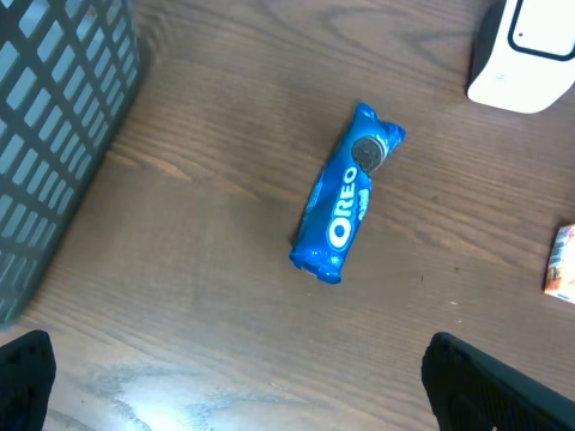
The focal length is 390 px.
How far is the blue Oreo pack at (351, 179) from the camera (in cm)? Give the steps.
Real size ≈ 17.7 cm
Opposite edges: (310, 271), (378, 120)
Size in pixels = sqrt((378 - 310)^2 + (271 - 120)^2) = 166 px
Depth = focal length * real size / size in pixels = 390 * 17.7 / 166 = 41.6 cm
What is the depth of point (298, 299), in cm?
39.0
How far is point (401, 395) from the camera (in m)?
0.366
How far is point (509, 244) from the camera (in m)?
0.405
